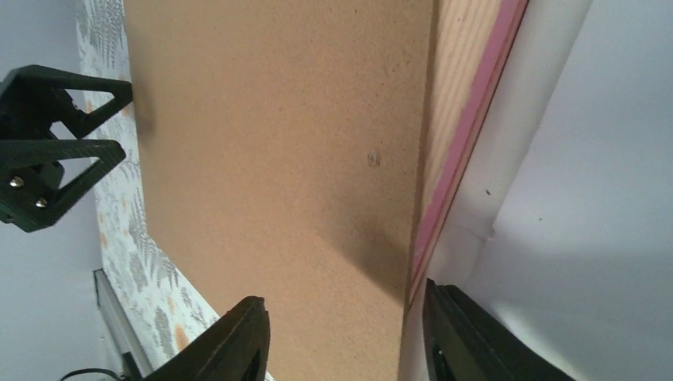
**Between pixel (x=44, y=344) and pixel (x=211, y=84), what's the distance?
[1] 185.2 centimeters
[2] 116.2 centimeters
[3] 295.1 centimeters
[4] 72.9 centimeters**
4

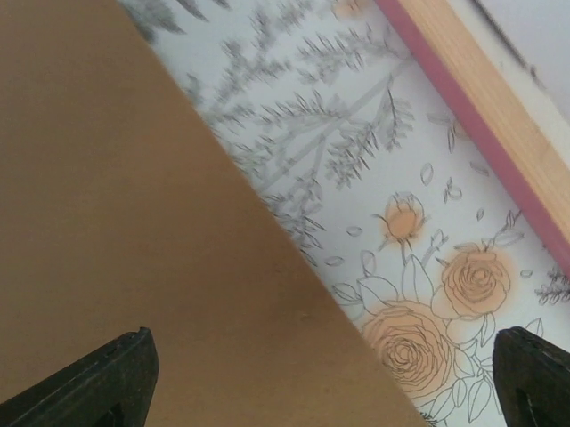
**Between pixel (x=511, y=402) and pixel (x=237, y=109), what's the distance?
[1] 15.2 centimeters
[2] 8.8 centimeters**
1

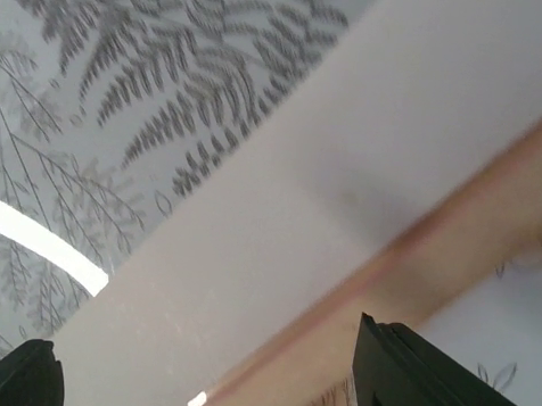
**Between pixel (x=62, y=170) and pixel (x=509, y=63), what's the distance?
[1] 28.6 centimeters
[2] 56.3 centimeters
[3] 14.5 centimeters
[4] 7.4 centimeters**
3

